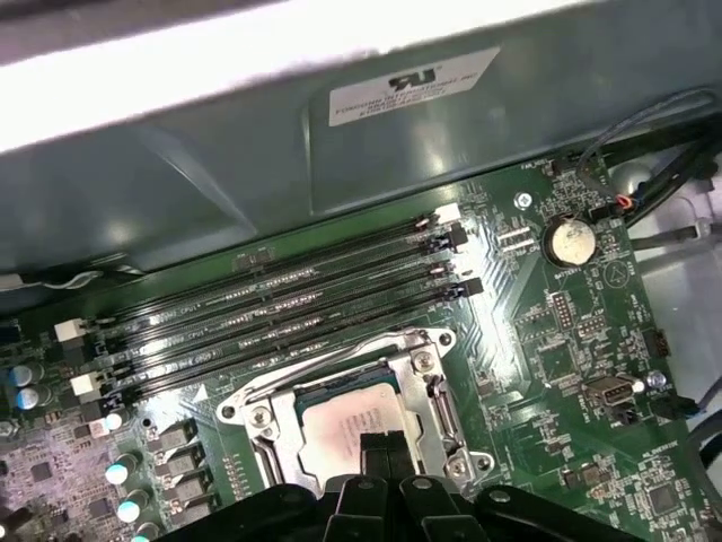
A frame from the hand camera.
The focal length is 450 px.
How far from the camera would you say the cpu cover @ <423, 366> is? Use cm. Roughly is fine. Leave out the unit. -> 18
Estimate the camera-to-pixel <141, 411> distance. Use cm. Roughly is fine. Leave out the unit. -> 18
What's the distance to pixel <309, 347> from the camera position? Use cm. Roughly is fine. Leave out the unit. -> 18
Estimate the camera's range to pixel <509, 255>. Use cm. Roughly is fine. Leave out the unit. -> 20
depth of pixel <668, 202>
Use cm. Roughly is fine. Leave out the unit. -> 22
